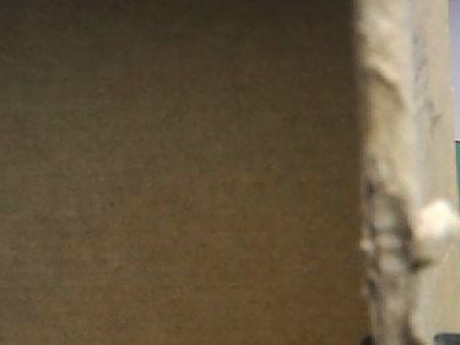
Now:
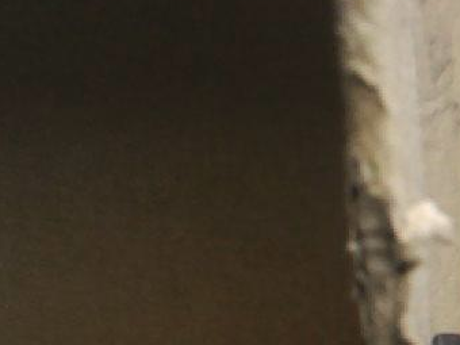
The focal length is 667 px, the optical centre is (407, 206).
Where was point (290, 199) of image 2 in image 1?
out of view
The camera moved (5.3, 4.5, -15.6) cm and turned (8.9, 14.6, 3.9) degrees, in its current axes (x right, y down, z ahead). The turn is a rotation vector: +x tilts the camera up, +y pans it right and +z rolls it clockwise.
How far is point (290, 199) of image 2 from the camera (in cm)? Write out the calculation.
Match in image 1: out of view, so can't triangulate
Depth by eye ≈ 19.0 cm
